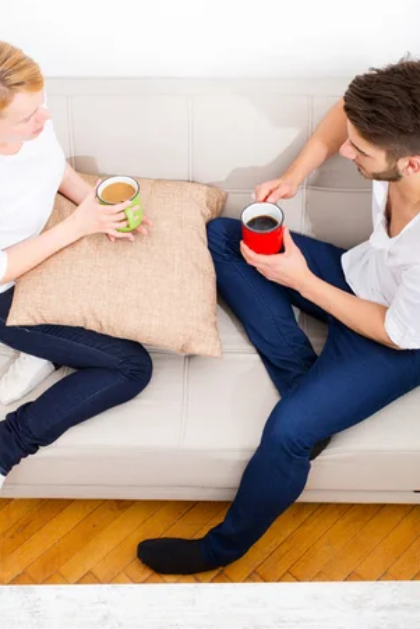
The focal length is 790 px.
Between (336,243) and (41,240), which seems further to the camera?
(336,243)

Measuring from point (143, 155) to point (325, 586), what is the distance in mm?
1076

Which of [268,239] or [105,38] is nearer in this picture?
[268,239]

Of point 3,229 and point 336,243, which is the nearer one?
point 3,229

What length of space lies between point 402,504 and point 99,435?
833mm

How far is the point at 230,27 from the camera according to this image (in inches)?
75.6

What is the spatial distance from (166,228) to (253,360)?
1.19ft

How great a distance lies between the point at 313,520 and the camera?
202 centimetres

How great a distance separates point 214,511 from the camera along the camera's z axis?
2.04 m

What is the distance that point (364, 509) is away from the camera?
2043mm

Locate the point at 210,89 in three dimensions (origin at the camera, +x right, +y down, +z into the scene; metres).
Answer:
(0.00, -0.53, 1.88)

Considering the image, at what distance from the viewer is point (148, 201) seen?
1.83m

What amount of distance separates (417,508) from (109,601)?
939 millimetres

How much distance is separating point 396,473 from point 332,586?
374 mm

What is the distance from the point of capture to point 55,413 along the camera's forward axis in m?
1.68

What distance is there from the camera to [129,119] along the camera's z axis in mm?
1892

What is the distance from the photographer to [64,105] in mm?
1890

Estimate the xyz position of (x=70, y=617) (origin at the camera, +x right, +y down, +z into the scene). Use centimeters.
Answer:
(-26, 56, 144)

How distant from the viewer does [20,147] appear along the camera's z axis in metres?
1.63

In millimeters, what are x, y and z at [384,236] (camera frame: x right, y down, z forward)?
(364, -163, 1670)

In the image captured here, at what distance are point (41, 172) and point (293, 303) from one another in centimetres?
67
